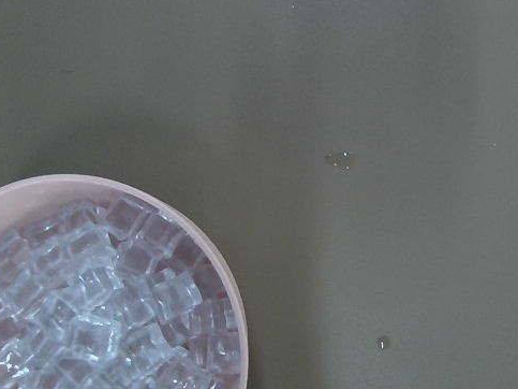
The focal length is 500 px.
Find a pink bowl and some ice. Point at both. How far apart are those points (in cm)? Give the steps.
Pink bowl: pixel (23, 202), depth ≈ 29.8 cm
Ice: pixel (178, 296), depth ≈ 30.8 cm
Offset across the image ≈ 10.8 cm
Depth offset = 30.8 - 29.8 = 1.0 cm
Distance = √(offset across the image² + depth offset²) = √(10.8² + 1.0²) = 10.8 cm
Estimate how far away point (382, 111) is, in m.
0.358
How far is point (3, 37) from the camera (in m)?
0.376
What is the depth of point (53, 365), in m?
0.304
